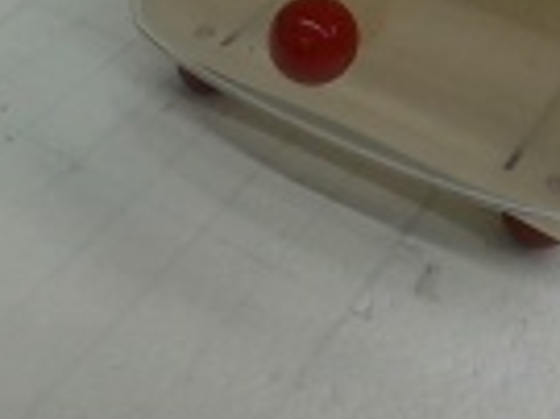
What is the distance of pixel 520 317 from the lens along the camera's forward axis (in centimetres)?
20.3

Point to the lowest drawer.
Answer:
(421, 22)

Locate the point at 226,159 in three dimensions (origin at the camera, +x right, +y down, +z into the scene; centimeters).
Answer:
(-1.4, -1.3, 22.9)

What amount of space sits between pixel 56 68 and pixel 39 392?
0.348 ft

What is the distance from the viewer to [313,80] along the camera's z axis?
0.581 ft

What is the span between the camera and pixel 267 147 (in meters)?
0.23

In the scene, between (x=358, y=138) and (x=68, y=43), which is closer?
(x=358, y=138)

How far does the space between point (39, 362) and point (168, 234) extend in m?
0.04

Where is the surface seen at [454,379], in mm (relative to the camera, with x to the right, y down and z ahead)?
(34, 34, 190)

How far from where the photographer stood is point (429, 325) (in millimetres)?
199

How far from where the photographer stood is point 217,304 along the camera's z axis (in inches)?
7.74

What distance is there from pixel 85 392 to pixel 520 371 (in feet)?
0.29

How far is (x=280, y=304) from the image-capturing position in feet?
0.65

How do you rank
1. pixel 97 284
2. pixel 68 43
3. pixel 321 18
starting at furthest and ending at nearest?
pixel 68 43, pixel 97 284, pixel 321 18

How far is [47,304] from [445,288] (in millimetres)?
87

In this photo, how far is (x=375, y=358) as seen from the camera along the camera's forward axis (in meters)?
0.19

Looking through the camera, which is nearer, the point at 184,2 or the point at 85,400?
the point at 85,400

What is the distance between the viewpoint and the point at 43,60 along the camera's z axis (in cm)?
25.1
